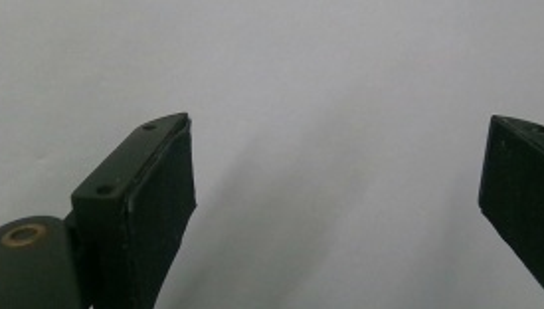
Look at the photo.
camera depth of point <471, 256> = 5.6 inches
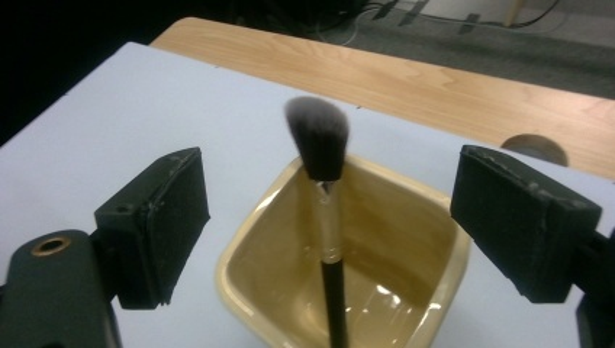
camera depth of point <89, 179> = 13.4 inches
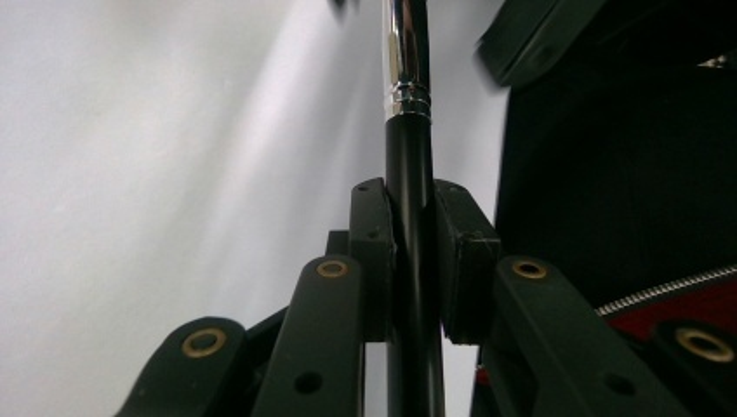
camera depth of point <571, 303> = 2.4 inches
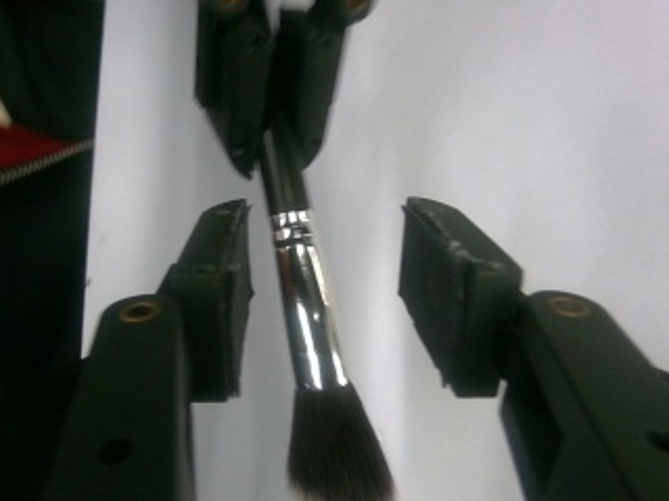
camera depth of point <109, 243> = 7.7 inches
